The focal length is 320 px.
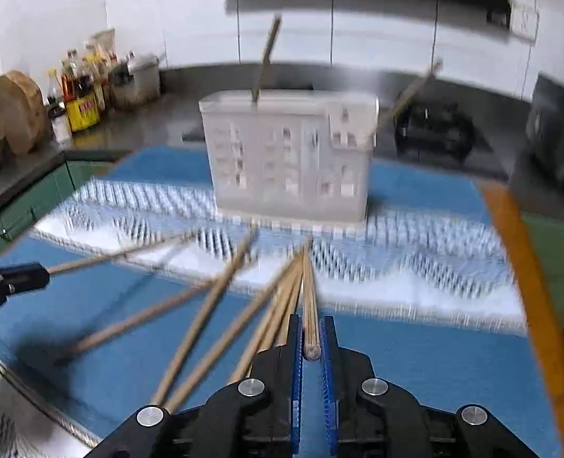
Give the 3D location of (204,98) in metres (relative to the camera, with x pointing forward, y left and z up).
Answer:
(1.095, 0.289, 0.477)

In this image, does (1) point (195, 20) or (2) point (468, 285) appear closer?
(2) point (468, 285)

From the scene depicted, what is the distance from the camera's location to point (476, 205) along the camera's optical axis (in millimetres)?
424

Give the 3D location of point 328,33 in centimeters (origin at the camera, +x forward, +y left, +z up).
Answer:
(91.3, -14.0, 63.8)

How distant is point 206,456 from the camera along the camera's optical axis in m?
0.056

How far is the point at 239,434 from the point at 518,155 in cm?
89.6

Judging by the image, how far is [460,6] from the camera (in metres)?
0.712

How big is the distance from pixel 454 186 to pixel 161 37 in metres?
1.190

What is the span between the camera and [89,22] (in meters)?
0.980

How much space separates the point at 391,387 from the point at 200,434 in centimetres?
5.1

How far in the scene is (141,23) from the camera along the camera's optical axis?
104.6 cm

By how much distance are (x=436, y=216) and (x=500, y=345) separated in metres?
0.209

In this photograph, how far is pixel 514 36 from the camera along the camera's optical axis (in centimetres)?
69.1

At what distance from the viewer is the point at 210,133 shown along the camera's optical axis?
35.5cm

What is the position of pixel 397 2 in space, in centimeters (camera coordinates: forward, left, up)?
(77.9, -34.0, 71.1)

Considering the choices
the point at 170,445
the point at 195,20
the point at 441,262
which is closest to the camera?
the point at 170,445

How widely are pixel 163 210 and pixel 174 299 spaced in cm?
17.7

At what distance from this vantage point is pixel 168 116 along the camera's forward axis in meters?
0.938

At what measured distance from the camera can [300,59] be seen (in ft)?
3.257

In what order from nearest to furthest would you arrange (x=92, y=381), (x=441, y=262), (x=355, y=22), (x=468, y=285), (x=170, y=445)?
(x=170, y=445) → (x=92, y=381) → (x=468, y=285) → (x=441, y=262) → (x=355, y=22)

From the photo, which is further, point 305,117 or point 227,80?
point 227,80

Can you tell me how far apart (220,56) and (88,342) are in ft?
3.590
